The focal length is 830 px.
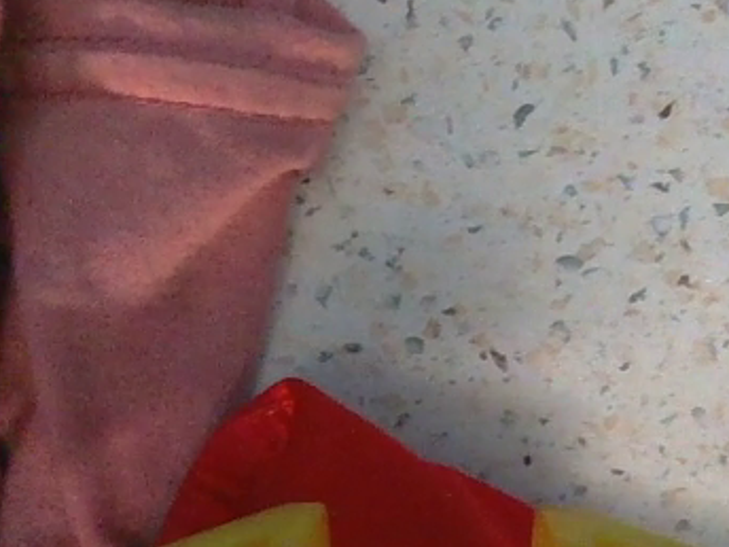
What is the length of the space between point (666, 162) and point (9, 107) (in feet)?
0.33

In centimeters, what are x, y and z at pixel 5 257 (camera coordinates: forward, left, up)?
(11.9, 5.0, 0.2)

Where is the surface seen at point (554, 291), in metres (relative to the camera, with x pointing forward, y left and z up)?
(0.134, -0.031, -0.003)

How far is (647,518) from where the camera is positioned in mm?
134

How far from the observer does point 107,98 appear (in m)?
0.12

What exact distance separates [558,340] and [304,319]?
42 mm

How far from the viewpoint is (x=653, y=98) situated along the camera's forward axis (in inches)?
5.23

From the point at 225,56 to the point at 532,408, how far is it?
0.07m

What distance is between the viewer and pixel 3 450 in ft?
0.41

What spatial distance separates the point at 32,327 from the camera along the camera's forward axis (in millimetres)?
118

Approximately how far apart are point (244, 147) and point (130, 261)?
0.02 m

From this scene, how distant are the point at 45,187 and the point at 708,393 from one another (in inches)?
4.20

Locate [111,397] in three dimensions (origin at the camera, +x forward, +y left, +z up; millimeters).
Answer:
(124, 37, -18)

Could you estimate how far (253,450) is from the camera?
0.374 feet

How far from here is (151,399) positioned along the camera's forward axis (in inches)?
4.95

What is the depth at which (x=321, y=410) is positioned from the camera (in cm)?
11.0

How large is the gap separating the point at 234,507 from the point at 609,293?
0.07 m

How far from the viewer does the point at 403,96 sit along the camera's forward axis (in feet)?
0.45
